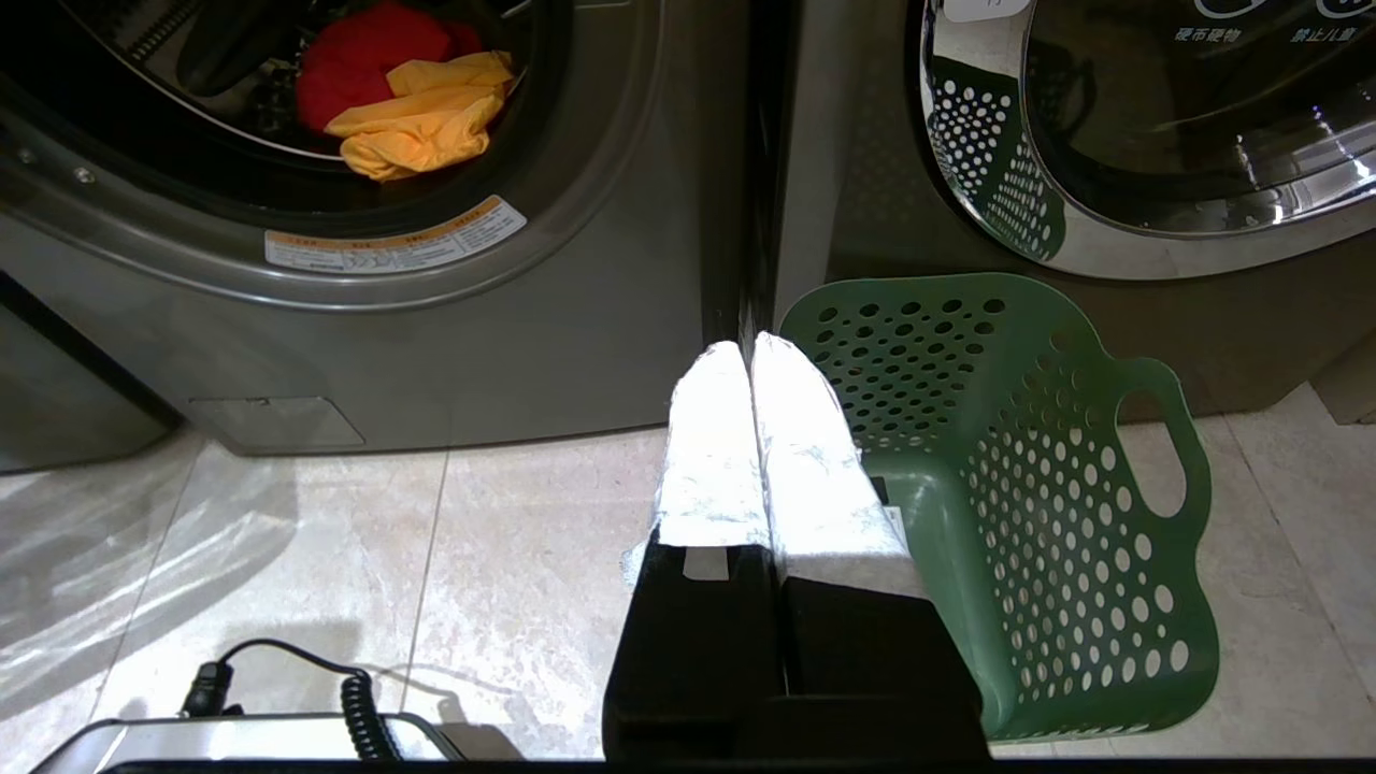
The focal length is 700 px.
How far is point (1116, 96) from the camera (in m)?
0.48
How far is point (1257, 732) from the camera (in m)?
0.69
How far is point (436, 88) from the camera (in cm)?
62.8
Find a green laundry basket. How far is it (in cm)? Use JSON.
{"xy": [982, 385], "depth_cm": 72.8}
